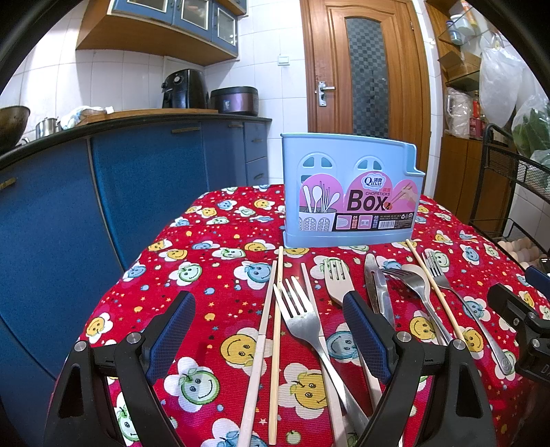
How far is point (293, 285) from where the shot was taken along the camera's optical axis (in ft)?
0.61

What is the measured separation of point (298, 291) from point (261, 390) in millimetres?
86

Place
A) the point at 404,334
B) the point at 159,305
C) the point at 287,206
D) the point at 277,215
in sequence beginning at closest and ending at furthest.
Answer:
the point at 404,334
the point at 159,305
the point at 287,206
the point at 277,215

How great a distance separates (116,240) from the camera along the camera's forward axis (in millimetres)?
444

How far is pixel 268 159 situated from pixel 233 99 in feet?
1.73

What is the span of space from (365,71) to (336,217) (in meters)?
1.39

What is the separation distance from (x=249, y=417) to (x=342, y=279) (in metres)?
0.14

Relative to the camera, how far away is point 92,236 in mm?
373

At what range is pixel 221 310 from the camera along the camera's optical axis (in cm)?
16.9

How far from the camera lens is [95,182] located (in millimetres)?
366

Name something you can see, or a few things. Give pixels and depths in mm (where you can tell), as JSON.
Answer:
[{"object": "knife", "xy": [376, 289], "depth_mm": 173}, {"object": "blue box", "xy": [347, 193], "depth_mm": 222}, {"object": "pale spoon", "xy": [416, 269]}, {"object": "pale wooden fork", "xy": [337, 280], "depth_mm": 190}, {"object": "steel fork", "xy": [302, 320], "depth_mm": 150}]

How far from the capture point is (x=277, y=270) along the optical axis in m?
0.21

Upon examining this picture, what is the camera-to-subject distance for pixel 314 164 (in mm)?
214

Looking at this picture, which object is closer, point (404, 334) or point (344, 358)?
point (404, 334)

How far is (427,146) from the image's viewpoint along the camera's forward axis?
1060 millimetres

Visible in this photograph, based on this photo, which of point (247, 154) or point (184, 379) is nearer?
point (184, 379)

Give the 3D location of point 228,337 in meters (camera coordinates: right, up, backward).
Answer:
(-0.031, -0.076, -0.143)

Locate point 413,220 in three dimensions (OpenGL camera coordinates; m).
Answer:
(0.199, 0.021, -0.247)
